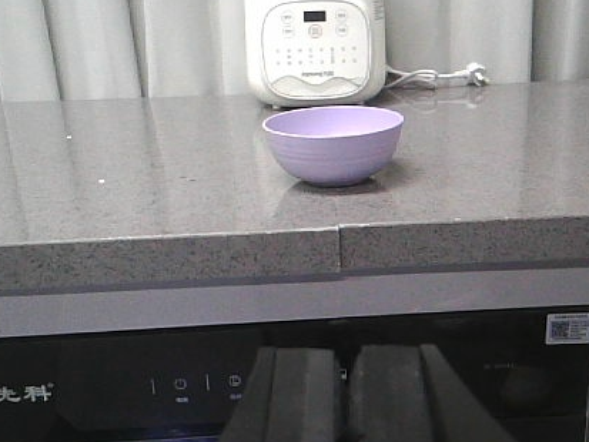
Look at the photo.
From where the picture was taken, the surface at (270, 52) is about 0.97 m away.
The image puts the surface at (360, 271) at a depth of 0.58 m.
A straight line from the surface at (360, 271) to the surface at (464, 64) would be 0.68 m long.
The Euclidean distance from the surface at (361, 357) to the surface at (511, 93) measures 1.03 m.
